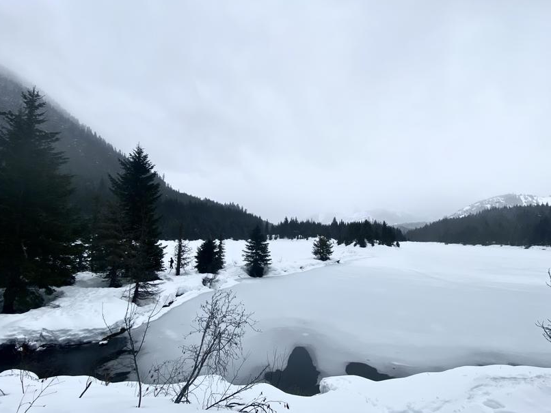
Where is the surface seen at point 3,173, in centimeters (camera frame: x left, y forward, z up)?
(1607, 1676, 186)

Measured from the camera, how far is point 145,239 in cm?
2192

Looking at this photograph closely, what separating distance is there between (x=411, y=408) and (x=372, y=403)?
1227 mm

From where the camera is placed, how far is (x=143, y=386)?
9294mm

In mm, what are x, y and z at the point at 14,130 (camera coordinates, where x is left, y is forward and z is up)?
(16457, 17892, 4726)

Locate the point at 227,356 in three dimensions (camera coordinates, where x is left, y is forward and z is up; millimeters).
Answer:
(2455, 13264, -8071)

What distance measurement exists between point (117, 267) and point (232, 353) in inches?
561

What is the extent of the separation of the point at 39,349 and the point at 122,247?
7989mm

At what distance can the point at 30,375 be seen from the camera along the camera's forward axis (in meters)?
8.75

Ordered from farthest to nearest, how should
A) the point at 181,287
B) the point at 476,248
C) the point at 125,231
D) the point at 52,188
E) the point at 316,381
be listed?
the point at 476,248, the point at 181,287, the point at 125,231, the point at 52,188, the point at 316,381

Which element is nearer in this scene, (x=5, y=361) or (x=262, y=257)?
(x=5, y=361)

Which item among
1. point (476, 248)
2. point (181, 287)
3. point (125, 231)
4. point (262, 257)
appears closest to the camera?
point (125, 231)

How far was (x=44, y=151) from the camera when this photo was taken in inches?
733

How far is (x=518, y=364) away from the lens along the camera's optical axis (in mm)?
10935

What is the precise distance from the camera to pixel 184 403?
591 cm

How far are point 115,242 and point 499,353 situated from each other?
88.2 ft

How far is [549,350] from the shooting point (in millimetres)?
11995

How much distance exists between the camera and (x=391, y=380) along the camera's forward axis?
921 cm

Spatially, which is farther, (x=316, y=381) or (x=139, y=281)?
(x=139, y=281)

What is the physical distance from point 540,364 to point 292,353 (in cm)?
1259

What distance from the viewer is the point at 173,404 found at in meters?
5.70

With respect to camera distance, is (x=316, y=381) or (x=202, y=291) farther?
(x=202, y=291)

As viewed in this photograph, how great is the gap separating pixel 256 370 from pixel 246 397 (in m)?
4.88
